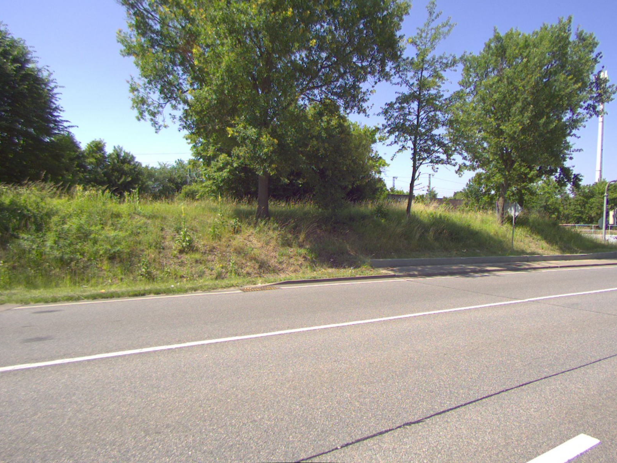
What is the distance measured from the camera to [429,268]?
14020mm

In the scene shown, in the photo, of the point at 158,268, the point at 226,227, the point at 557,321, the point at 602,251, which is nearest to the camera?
the point at 557,321

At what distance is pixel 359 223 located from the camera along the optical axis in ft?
62.9

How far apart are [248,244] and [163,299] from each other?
6363 mm

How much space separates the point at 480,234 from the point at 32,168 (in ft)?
79.9

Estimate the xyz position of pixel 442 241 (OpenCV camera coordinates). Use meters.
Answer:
(6.72, 0.48, 19.18)

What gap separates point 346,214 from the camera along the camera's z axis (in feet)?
65.0

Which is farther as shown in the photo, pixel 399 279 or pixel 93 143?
pixel 93 143

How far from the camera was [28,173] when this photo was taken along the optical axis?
19.1m

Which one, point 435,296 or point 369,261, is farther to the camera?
point 369,261

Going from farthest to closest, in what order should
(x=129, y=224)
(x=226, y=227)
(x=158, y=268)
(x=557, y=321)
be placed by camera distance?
1. (x=226, y=227)
2. (x=129, y=224)
3. (x=158, y=268)
4. (x=557, y=321)

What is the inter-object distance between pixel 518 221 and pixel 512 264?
12281 millimetres

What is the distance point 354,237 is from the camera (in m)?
17.5

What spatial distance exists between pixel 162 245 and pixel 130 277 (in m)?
1.97

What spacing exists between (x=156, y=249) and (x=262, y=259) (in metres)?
3.70

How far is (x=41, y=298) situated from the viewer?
7614mm

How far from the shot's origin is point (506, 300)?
8.64m

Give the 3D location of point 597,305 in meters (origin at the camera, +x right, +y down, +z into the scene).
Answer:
(6.28, 1.53, 8.33)

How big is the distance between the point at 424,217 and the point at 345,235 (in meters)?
6.97

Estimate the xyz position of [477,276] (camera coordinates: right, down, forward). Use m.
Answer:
(5.78, 1.48, 13.00)

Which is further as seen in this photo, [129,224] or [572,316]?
[129,224]

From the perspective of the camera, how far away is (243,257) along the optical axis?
1371 centimetres

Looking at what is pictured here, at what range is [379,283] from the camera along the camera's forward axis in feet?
35.6
